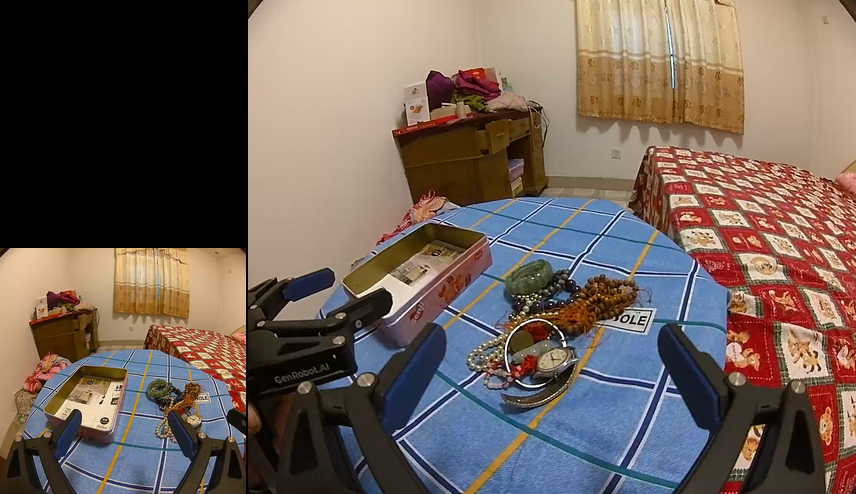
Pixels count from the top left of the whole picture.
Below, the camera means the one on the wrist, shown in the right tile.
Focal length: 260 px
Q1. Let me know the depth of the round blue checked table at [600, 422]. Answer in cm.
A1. around 15.9 cm

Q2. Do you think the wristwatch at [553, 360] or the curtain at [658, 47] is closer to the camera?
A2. the wristwatch

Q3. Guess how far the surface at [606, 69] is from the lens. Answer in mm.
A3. around 1690 mm

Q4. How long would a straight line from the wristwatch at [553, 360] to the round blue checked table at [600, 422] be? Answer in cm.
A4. around 7.2 cm

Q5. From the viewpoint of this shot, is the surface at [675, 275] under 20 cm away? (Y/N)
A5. N

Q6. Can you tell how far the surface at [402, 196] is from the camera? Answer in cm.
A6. around 137.6 cm

